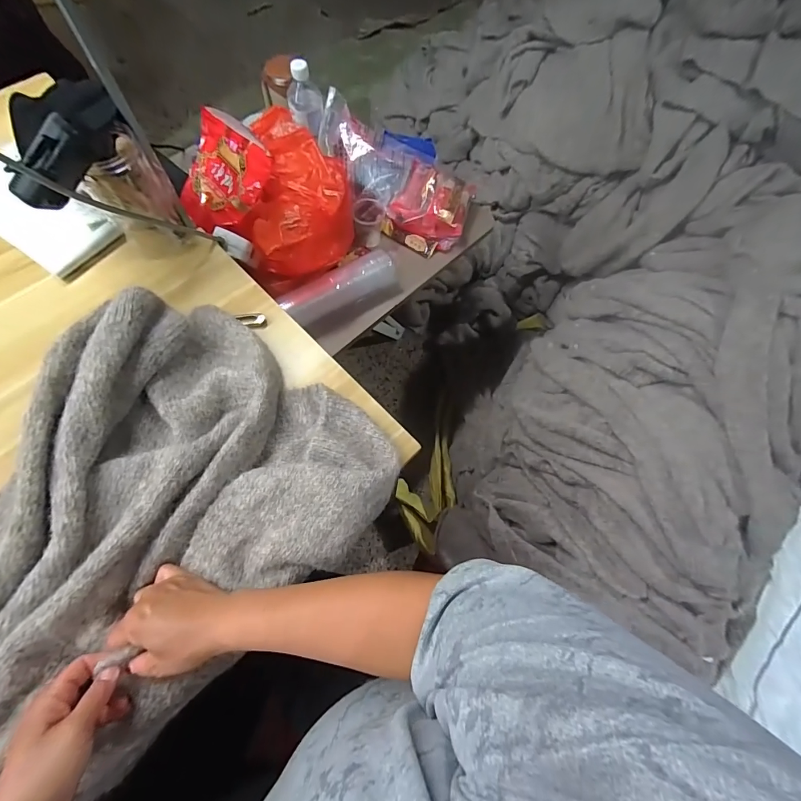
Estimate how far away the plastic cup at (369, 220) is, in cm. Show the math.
Edges: (368, 197), (368, 249)
Actual span: about 11.0 cm
Apparent span = 249 - 197 = 52 px
Focal length: about 390 px
Distance from the camera = focal length * actual span / apparent span = 390 * 11.0 / 52 = 82.5 cm
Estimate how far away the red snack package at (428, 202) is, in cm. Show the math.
Edges: (449, 174), (409, 248)
Actual span: about 18.0 cm
Apparent span = sqrt((449 - 409)^2 + (248 - 174)^2) = 84 px
Distance from the camera = focal length * actual span / apparent span = 390 * 18.0 / 84 = 83.6 cm
